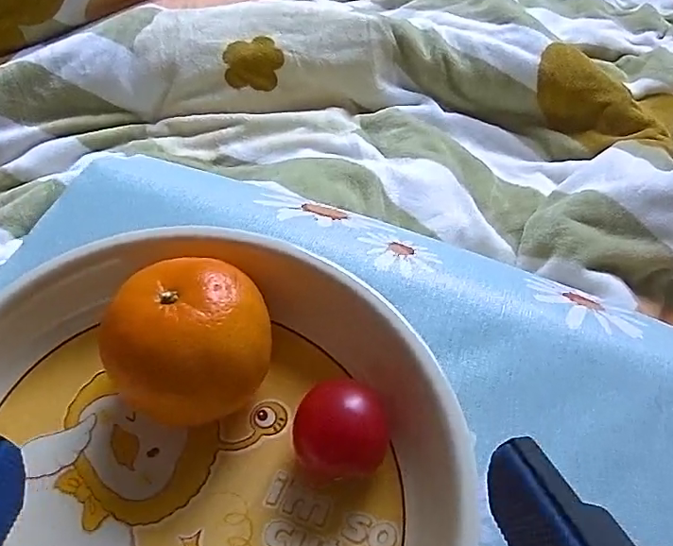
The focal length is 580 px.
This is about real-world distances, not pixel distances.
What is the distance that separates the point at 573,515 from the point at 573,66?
554 mm

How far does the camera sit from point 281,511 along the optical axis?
7.12 inches

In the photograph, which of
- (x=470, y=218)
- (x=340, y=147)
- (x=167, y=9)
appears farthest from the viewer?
(x=167, y=9)

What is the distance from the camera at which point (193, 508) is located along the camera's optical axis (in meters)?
0.18

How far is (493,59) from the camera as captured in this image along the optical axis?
557mm

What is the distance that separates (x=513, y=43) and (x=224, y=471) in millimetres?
533

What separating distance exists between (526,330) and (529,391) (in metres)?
0.03

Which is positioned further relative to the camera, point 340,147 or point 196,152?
point 196,152

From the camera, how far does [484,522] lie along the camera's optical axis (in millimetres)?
183

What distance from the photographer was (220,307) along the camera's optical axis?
0.18m

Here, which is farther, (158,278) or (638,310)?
(638,310)

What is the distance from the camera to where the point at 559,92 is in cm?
53.8

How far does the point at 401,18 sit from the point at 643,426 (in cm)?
54.8

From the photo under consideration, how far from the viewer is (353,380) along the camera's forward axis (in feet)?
0.66

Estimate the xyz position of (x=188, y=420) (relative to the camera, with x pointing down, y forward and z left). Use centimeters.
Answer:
(4.8, 17.8, 4.7)

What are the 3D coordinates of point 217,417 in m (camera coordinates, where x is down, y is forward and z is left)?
(0.047, 0.182, 0.038)

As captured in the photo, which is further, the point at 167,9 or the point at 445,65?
the point at 167,9

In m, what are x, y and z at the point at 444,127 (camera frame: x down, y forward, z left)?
(-0.143, 0.556, -0.109)

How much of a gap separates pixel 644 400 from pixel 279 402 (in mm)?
145

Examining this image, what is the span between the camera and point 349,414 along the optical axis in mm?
175

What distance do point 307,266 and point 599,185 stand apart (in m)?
0.33

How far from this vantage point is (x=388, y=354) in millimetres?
188

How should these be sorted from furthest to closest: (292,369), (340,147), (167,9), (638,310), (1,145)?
(167,9)
(1,145)
(340,147)
(638,310)
(292,369)
